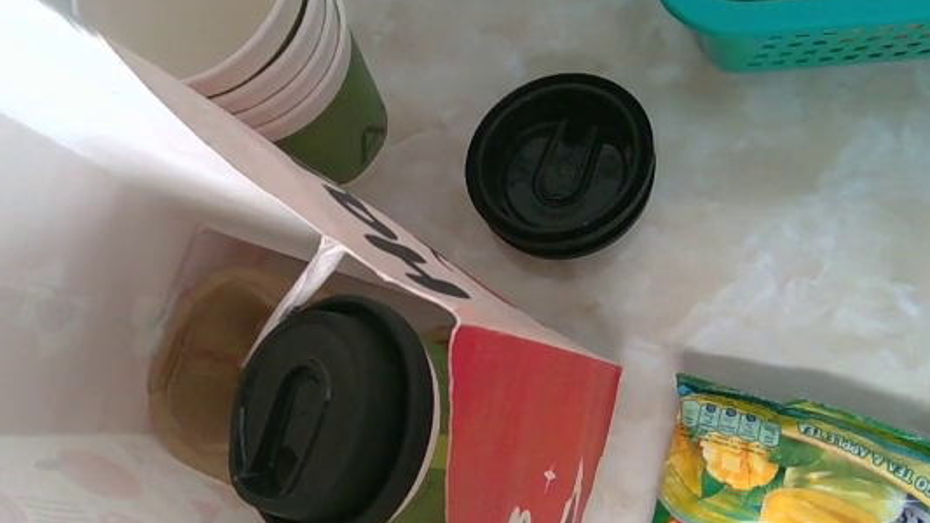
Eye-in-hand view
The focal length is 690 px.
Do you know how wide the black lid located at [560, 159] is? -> about 8.9 cm
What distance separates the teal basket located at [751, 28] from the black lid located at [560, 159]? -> about 11.3 cm
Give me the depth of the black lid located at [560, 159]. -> about 34.3 cm
